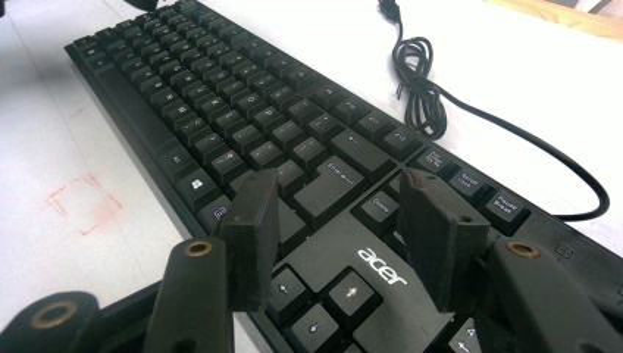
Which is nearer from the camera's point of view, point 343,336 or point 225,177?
point 343,336

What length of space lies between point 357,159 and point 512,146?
0.108m

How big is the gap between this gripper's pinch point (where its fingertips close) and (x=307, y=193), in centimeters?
4.3

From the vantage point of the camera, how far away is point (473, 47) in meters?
0.278

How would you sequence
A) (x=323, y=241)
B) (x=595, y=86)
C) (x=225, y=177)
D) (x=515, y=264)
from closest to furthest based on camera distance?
(x=515, y=264), (x=323, y=241), (x=225, y=177), (x=595, y=86)

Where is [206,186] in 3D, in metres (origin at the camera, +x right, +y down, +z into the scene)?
(-0.053, 0.005, 0.162)

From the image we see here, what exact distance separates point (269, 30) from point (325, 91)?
0.479 ft

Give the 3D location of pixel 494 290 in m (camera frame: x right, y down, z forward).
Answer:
(0.038, 0.024, 0.065)

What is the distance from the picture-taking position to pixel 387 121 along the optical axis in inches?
7.18

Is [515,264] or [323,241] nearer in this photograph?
[515,264]

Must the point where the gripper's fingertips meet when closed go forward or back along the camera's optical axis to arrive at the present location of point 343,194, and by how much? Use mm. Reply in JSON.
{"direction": "forward", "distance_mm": 41}

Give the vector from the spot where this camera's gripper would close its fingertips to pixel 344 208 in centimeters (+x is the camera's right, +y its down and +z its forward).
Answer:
(0.7, 0.9, 4.1)

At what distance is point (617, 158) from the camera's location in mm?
191

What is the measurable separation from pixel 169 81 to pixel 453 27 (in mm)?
258

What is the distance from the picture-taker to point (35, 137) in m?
0.222

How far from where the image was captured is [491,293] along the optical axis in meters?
0.067

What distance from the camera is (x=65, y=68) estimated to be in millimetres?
278

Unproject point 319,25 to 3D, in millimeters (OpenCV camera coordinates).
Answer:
(8, -146, 311)

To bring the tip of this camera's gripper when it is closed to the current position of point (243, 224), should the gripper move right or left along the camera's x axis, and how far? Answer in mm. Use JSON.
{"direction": "left", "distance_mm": 24}

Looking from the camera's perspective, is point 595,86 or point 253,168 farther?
point 595,86

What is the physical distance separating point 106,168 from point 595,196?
287 millimetres

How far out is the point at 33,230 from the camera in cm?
17.3

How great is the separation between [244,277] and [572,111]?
255 millimetres

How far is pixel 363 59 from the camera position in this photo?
27.0 cm

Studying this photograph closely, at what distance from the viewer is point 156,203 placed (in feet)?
0.594

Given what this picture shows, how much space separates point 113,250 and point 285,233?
0.093 meters

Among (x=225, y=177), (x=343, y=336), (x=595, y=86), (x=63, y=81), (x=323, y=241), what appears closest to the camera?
(x=343, y=336)
